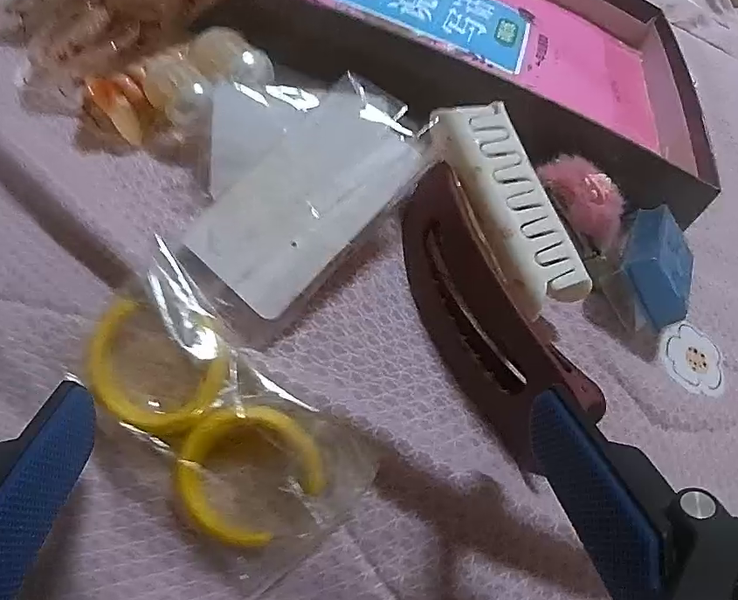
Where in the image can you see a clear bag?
[203, 408]

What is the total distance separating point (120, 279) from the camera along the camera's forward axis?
0.481ft

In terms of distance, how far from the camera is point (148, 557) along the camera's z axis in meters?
0.120

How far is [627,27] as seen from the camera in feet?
1.109

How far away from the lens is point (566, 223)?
18.9cm

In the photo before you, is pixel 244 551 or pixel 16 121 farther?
pixel 16 121

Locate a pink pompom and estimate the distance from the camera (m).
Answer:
[574,188], 0.182 m

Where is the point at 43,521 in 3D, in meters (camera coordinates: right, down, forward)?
(-0.060, 0.045, 0.083)

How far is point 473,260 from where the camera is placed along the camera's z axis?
16.0 cm

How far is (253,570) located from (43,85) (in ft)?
0.648

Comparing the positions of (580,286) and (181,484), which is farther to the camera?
(580,286)

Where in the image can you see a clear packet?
(311, 201)

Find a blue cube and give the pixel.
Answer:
[660, 270]

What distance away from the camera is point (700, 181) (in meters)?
0.195

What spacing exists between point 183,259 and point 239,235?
0.019 meters

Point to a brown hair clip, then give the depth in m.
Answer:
[475,304], 0.161 m

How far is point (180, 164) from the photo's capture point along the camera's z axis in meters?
0.177

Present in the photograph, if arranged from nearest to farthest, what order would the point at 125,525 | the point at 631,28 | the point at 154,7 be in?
the point at 125,525
the point at 154,7
the point at 631,28

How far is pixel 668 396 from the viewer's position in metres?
0.171

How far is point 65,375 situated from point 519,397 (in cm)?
12.9

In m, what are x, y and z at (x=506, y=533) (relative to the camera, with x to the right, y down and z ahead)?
(0.039, 0.065, 0.137)

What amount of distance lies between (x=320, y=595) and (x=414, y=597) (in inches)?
0.98

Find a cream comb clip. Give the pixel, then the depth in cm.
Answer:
(518, 201), 16.4 cm
